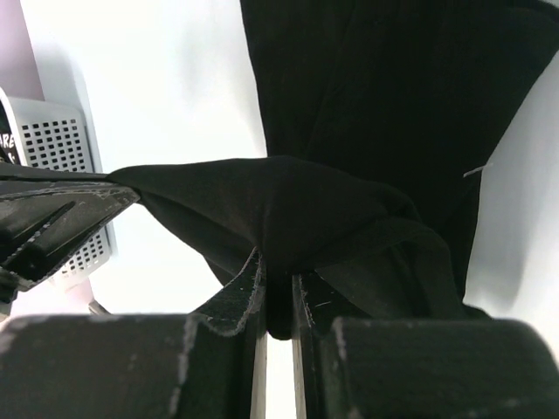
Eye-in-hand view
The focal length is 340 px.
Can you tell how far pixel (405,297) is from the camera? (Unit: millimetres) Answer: 186
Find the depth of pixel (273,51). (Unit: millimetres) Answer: 258
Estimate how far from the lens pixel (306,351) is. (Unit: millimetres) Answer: 67
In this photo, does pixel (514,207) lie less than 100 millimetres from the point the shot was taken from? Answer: Nope.
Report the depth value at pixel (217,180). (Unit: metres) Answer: 0.156
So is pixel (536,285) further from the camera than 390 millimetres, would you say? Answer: Nope.
